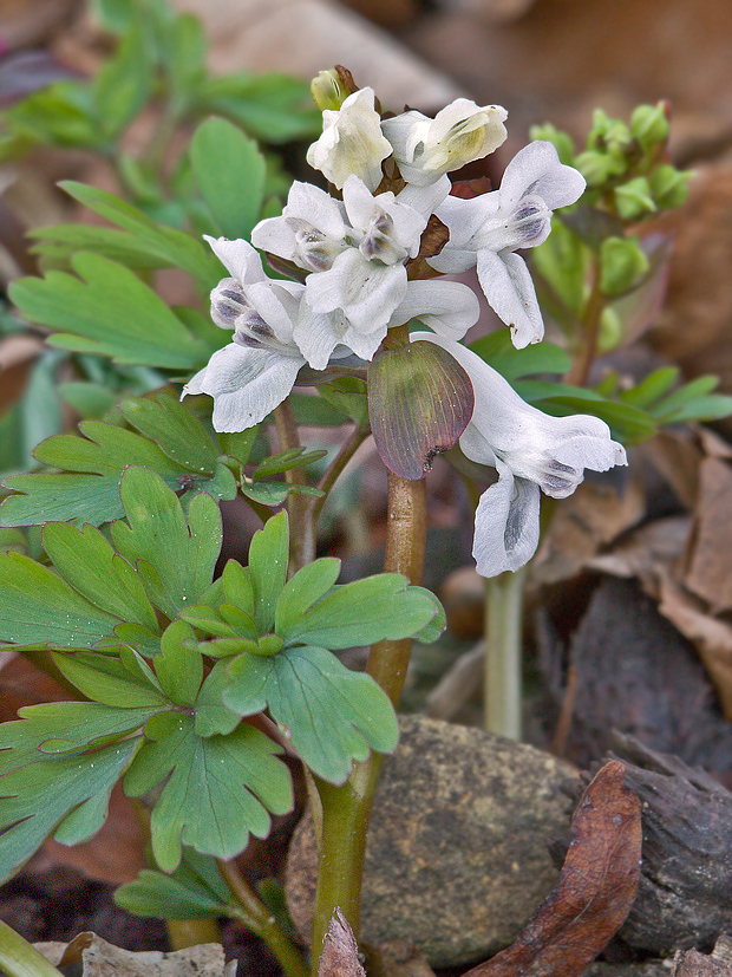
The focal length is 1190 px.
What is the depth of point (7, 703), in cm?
20.7
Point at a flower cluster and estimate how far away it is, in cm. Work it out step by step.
Location: (400, 284)
Endpoints: (312, 145), (535, 546)
Span in pixels = sqrt((535 - 312)^2 + (546 - 145)^2) = 459 px
Physical span ≈ 7.2 cm
Distance = focal length * physical span / span in pixels = 1190 * 7.2 / 459 = 18.7 cm
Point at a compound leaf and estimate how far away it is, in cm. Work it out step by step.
Location: (110, 316)
Endpoints: (15, 282), (209, 356)
Span in pixels = sqrt((209 - 15)^2 + (356 - 282)^2) = 208 px
Physical span ≈ 4.0 cm
Distance = focal length * physical span / span in pixels = 1190 * 4.0 / 208 = 22.9 cm
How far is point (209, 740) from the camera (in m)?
0.18
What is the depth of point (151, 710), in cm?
18.3
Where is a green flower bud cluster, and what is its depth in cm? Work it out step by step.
Location: (626, 163)
Endpoints: (535, 126), (686, 196)
Span in pixels = sqrt((686 - 535)^2 + (196 - 126)^2) = 166 px
Physical span ≈ 3.6 cm
Distance = focal length * physical span / span in pixels = 1190 * 3.6 / 166 = 25.8 cm
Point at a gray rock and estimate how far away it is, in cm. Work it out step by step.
Location: (451, 844)
Endpoints: (305, 938), (560, 761)
Span in pixels = sqrt((560 - 305)^2 + (938 - 761)^2) = 310 px
Physical span ≈ 5.7 cm
Distance = focal length * physical span / span in pixels = 1190 * 5.7 / 310 = 21.9 cm
